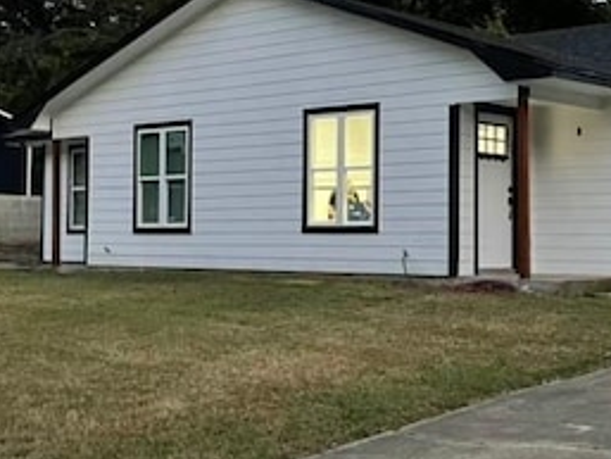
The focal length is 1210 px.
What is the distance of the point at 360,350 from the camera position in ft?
30.2

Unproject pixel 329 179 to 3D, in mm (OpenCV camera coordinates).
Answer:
(327, -672, 16319)

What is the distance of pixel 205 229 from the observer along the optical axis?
17995mm

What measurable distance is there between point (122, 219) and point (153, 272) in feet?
5.65

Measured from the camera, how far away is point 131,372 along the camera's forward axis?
27.7ft

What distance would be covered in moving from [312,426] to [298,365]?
199 cm

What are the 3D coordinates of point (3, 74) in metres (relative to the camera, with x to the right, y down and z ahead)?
(-9.25, -4.80, 38.59)

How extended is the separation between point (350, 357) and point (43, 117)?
13.1 meters

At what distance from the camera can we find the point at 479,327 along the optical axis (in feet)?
34.4

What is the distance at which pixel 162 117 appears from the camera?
18.6 metres

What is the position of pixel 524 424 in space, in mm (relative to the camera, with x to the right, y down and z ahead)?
(1187, 1058, 6540)

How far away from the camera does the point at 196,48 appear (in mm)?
18105

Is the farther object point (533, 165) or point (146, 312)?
point (533, 165)

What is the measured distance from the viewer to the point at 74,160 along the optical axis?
20.9 m

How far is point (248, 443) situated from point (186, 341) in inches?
146

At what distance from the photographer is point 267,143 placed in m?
17.0

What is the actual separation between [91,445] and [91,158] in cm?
1410

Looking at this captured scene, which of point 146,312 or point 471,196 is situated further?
point 471,196

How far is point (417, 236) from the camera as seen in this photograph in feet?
49.6

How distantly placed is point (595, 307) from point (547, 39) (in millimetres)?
7984
